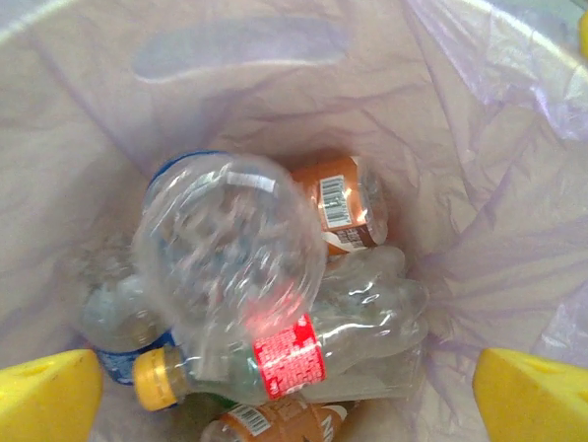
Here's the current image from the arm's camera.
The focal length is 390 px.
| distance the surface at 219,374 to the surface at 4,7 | 7 inches |
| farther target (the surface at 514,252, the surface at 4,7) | The surface at 514,252 |
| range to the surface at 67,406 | 3 inches |
